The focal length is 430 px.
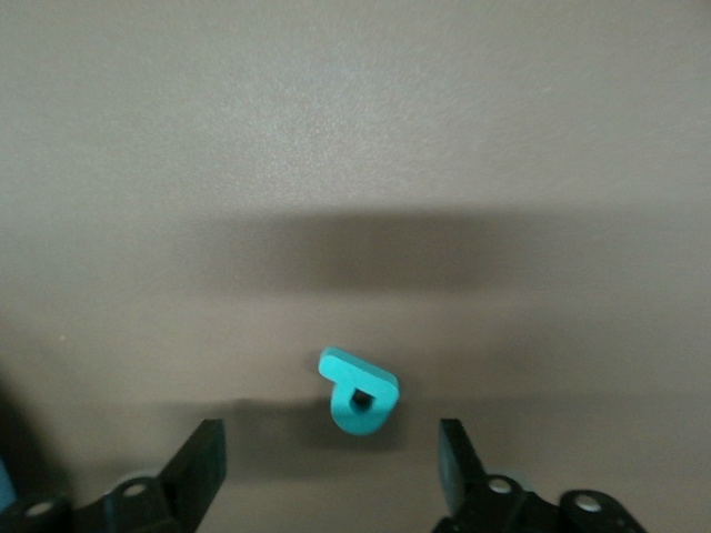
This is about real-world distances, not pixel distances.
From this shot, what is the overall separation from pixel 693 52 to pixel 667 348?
10.1 cm

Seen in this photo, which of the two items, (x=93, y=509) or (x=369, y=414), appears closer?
(x=93, y=509)

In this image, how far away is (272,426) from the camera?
169 millimetres

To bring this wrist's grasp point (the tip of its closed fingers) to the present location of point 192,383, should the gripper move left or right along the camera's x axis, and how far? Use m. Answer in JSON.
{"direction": "left", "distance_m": 0.054}

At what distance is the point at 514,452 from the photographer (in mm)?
168

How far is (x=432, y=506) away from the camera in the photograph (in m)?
0.17

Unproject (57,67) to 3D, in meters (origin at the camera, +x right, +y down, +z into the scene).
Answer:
(-0.103, -0.070, 0.146)

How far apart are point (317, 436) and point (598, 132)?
15.1cm

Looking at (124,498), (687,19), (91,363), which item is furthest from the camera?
(91,363)

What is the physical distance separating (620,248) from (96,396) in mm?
206

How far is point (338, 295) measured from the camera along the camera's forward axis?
158 mm

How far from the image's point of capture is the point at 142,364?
16.6 centimetres

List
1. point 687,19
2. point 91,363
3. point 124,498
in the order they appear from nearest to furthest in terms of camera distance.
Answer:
point 124,498
point 687,19
point 91,363

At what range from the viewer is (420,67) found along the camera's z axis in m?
0.14

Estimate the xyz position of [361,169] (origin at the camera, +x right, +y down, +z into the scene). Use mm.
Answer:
(1, -35, 149)

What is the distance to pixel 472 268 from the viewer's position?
0.15m

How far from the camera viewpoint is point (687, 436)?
164 millimetres

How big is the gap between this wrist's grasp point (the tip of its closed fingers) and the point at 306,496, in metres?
0.03

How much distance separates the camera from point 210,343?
0.16m

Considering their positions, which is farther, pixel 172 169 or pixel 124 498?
pixel 172 169

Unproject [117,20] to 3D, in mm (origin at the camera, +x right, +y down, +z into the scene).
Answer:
(-81, -84, 143)

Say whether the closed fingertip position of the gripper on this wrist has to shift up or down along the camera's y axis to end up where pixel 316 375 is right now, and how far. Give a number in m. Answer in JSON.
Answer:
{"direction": "up", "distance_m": 0.022}

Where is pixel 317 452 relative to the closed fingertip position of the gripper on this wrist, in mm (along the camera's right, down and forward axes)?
(-6, 10, 6)

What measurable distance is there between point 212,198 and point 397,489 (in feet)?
0.44

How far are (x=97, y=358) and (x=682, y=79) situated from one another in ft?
0.76

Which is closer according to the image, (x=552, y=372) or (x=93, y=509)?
(x=93, y=509)

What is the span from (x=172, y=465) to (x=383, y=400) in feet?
0.24
